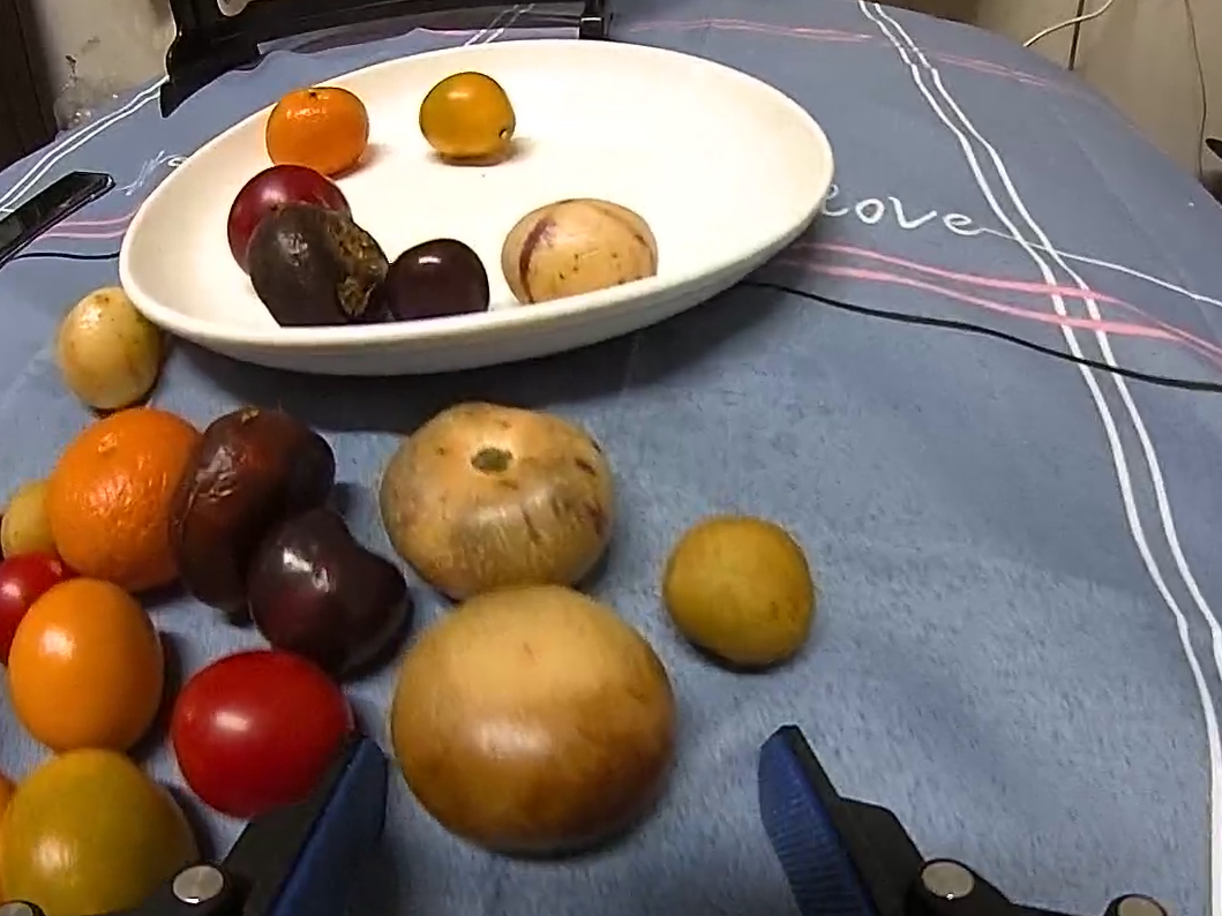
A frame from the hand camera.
Suppose the picture is shown in a mirror. Does the dark rough-skinned fruit @ (255, 471) then appear on the right?
(A) no
(B) yes
(B) yes

If paint floods the photo upward from the bottom, does the dark rough-skinned fruit @ (255, 471) stay clear of it longer than the large tan round fruit @ (531, 726)?
(A) yes
(B) no
(A) yes

If the camera were centred on the large tan round fruit @ (531, 726) and should pan to centre the dark rough-skinned fruit @ (255, 471), which pan direction would be an error, left or right?
(A) right
(B) left
(A) right

